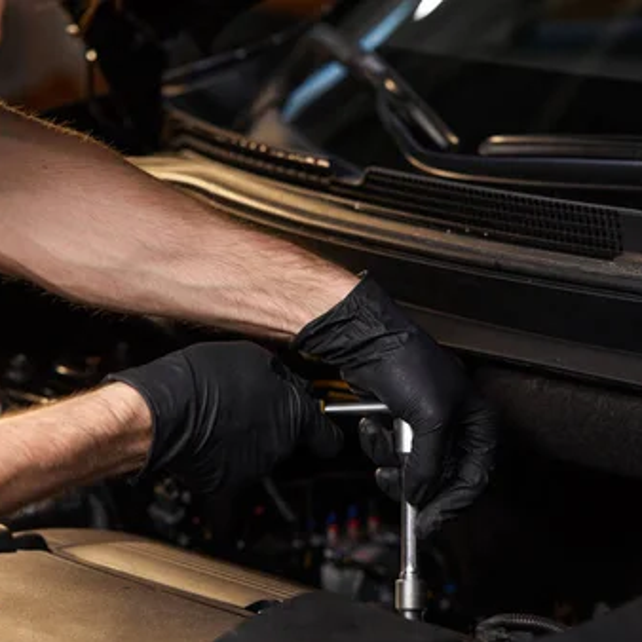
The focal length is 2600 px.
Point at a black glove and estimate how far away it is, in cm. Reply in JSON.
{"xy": [409, 399], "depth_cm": 179.3}
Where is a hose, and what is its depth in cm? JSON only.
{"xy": [521, 623], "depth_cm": 174.1}
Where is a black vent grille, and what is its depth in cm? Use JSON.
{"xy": [496, 211], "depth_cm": 198.6}
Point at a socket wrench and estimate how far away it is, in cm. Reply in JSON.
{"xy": [409, 513], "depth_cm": 181.5}
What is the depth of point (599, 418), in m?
1.887
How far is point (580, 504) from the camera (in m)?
2.049
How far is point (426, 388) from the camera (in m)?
1.789
